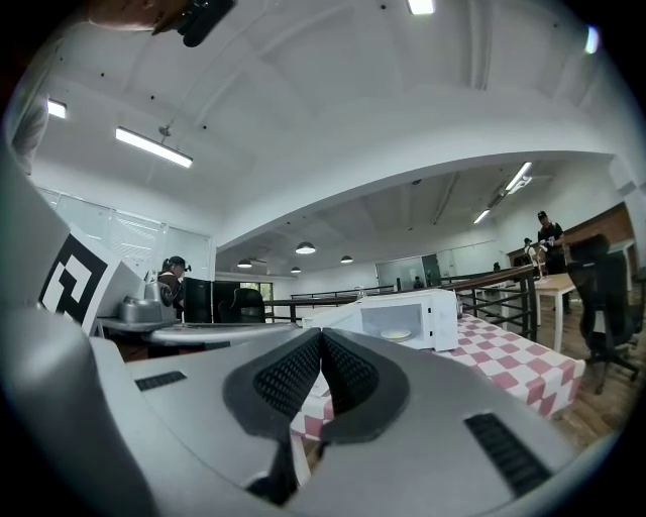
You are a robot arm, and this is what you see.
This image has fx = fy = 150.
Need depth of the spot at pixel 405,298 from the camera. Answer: 61.1cm.
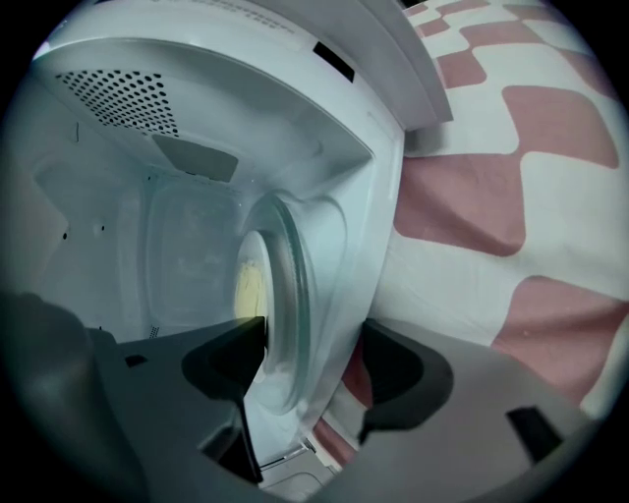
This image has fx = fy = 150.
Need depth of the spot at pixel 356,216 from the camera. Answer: 7.3cm.
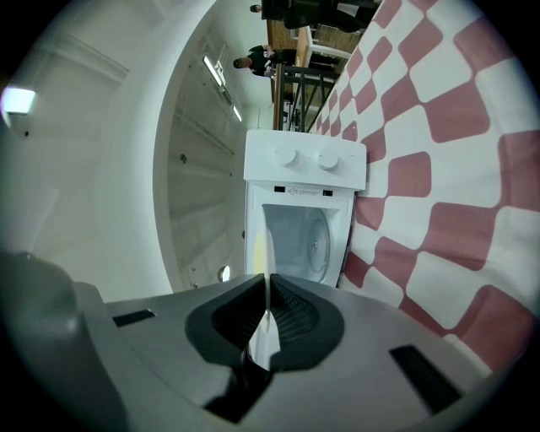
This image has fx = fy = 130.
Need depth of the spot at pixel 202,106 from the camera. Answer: 287.0cm.
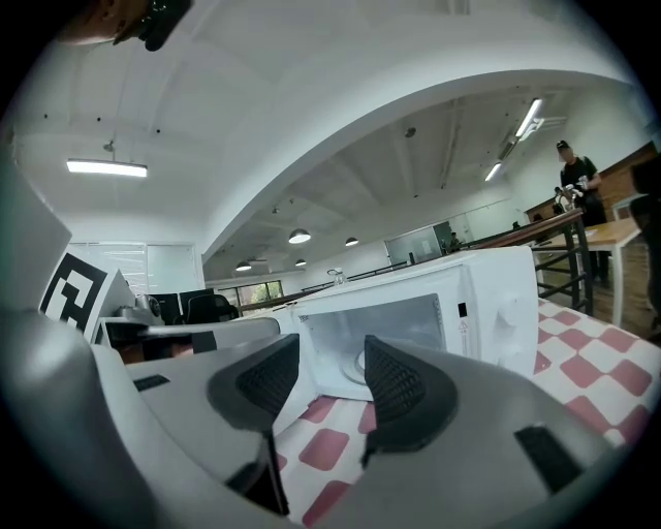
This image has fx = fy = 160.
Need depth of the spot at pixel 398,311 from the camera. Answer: 47.4cm.
